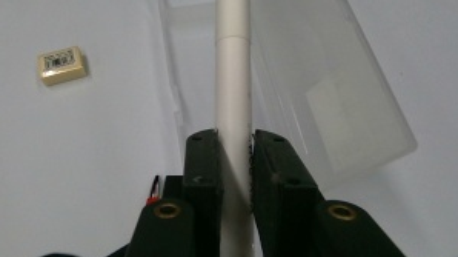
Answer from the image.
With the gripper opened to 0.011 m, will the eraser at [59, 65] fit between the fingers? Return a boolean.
false

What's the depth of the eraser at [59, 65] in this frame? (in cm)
Looks like 25.4 cm.

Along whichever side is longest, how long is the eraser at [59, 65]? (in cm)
3.3 cm, roughly.

